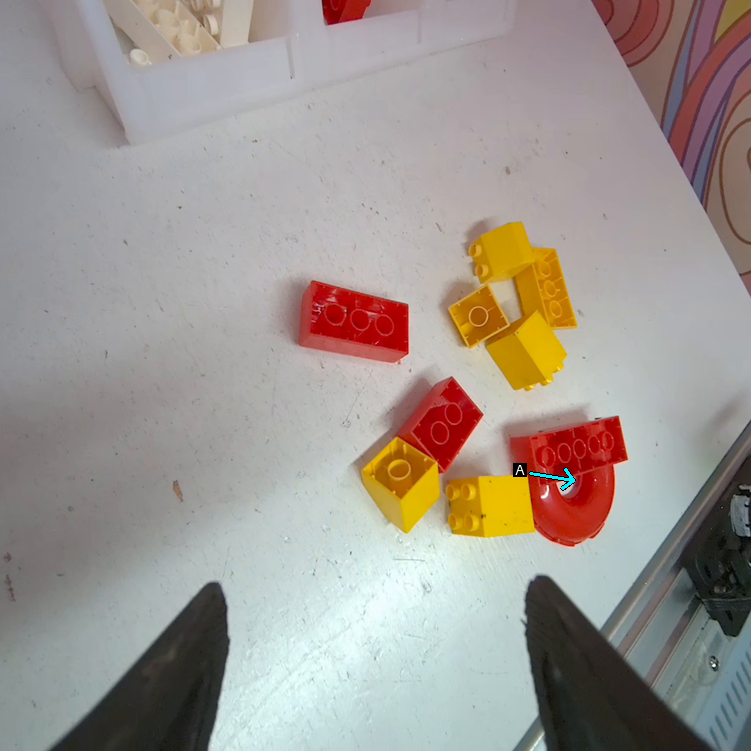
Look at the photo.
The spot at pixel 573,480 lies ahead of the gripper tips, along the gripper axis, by 18.4 cm.
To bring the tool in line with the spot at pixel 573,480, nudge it right.
